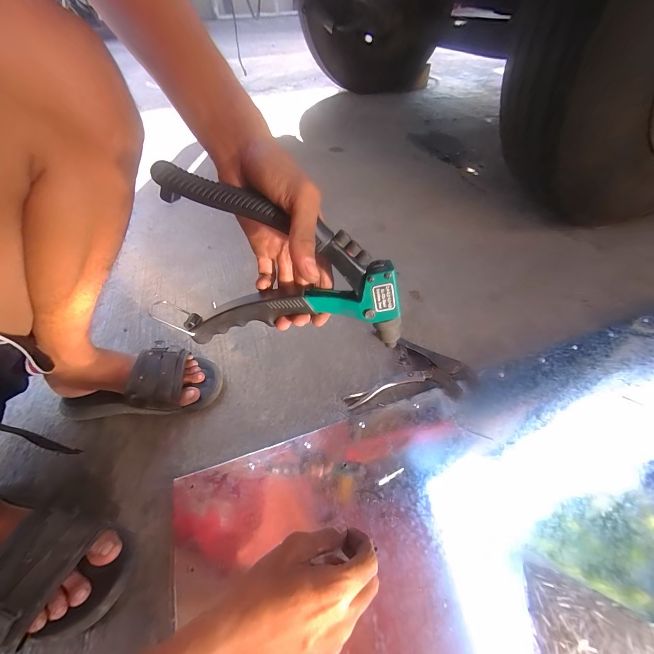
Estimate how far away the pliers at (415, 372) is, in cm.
50.5
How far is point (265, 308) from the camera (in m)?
0.218
